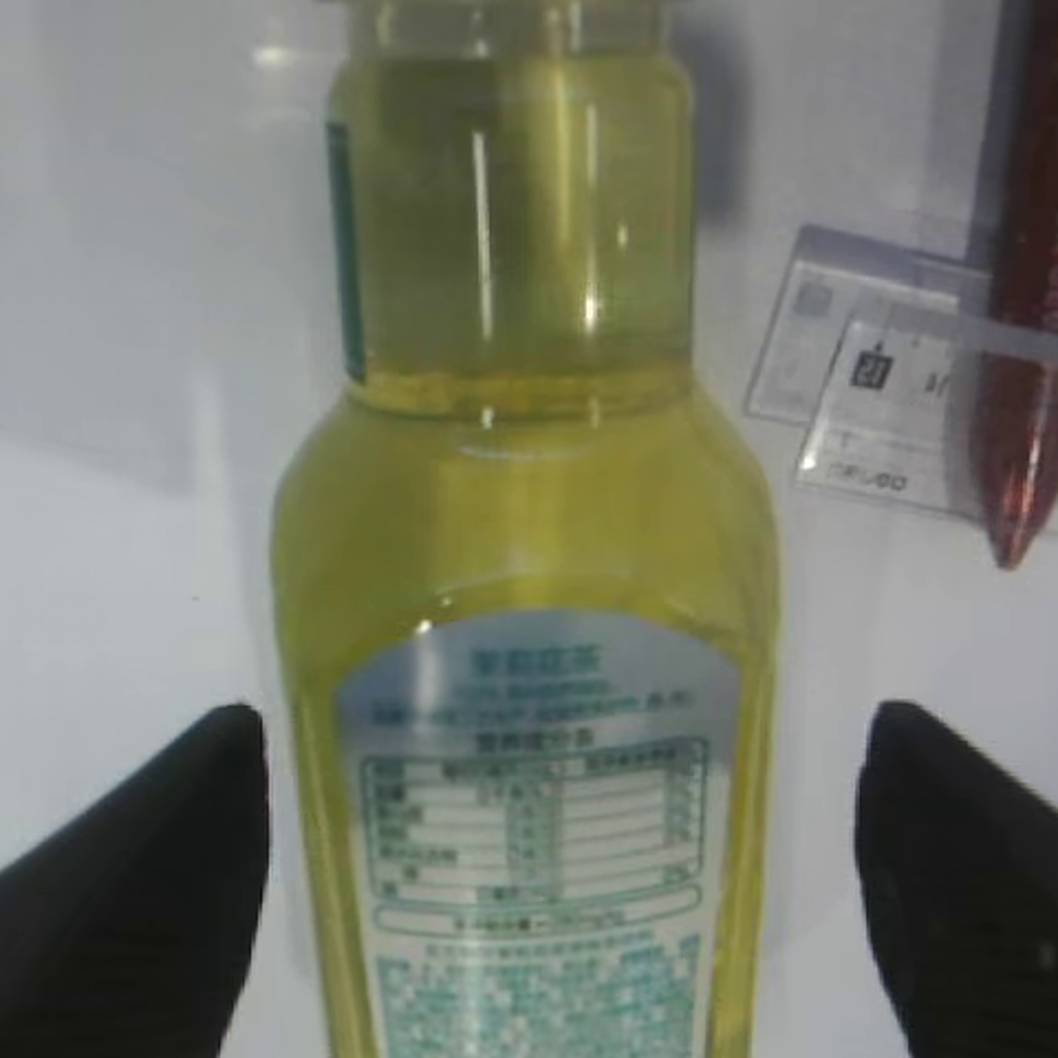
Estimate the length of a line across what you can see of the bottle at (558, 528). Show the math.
Real size ≈ 8.0 cm
Opposite edges: (274, 528), (774, 528)
Size in pixels = 774 - 274 = 500 px
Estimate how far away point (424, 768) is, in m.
0.116
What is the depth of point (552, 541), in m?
0.111
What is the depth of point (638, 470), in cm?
11.5
